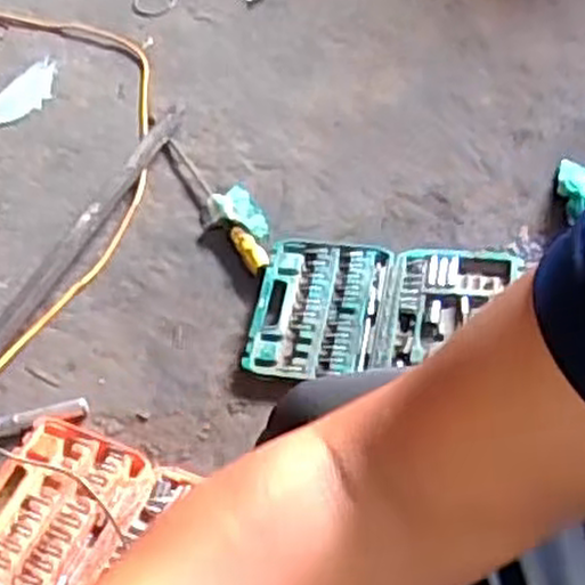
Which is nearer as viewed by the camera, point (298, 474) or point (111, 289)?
point (298, 474)

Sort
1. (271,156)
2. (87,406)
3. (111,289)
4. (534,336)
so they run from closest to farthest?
(534,336), (87,406), (111,289), (271,156)

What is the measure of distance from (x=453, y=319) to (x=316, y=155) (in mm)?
422

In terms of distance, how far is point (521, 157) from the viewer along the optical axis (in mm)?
1455

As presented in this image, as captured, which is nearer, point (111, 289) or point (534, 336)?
point (534, 336)

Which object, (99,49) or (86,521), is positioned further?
(99,49)

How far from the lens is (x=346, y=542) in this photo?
0.34 metres

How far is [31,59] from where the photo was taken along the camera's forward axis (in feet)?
5.63

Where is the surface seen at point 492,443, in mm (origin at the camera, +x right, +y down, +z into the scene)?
(77, 58, 325)

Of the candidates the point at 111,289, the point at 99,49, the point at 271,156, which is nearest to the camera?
the point at 111,289

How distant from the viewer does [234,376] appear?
127.4cm

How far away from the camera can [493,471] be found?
327 mm

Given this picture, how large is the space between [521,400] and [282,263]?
105.2 cm

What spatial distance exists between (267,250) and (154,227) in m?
0.22

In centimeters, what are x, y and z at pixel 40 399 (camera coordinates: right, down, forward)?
(-37.1, 16.0, 128.0)

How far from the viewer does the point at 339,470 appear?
0.36 metres

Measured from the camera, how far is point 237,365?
1.30m

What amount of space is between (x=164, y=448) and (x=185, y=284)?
0.30m

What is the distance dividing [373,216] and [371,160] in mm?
112

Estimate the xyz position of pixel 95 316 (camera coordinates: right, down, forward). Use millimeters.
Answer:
(-308, 40, 1371)

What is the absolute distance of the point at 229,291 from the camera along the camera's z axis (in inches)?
54.76

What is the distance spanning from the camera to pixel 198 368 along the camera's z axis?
4.233 ft

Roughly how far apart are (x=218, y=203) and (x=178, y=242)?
94 millimetres
